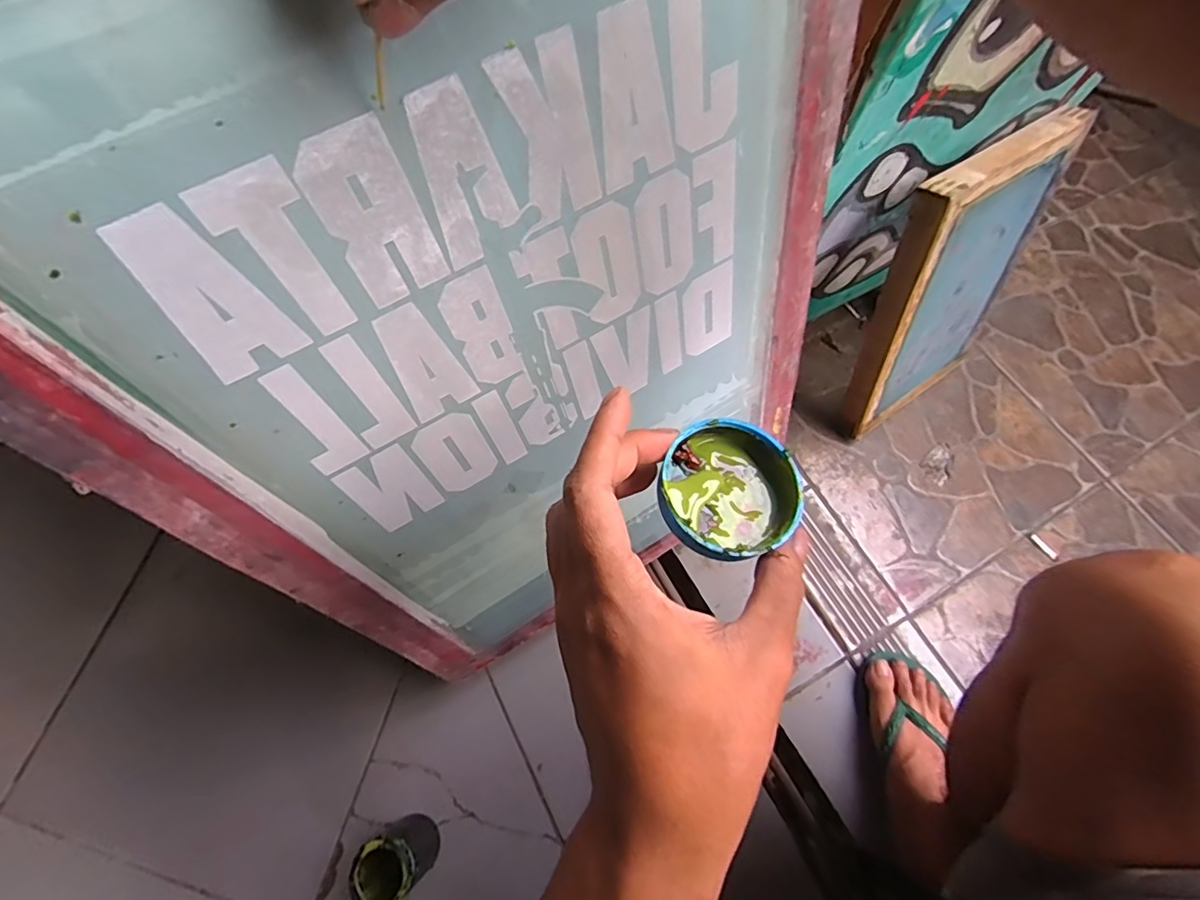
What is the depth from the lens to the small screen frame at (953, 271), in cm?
67.0
